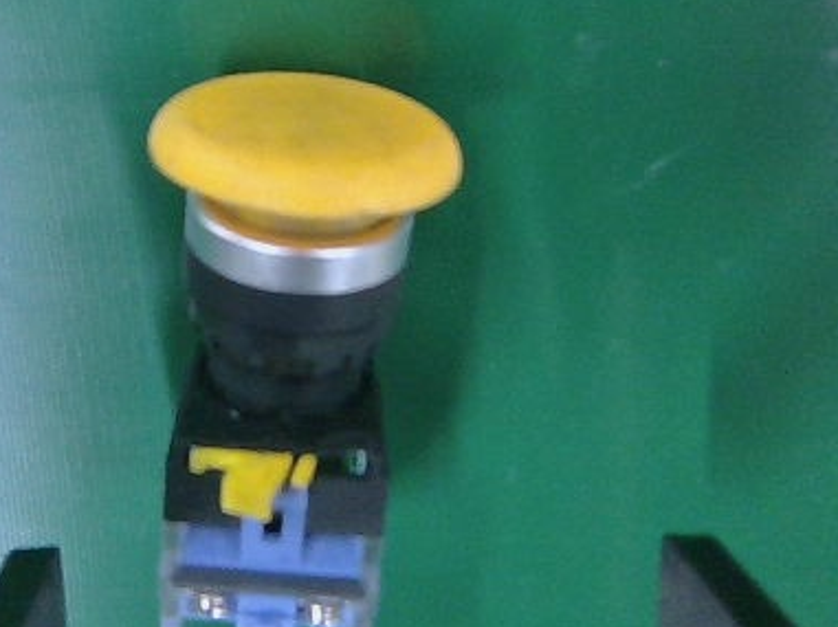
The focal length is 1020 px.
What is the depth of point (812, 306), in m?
0.15
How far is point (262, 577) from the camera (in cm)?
14.8
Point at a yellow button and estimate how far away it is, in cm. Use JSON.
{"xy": [315, 152], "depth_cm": 13.2}
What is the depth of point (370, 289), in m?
0.14
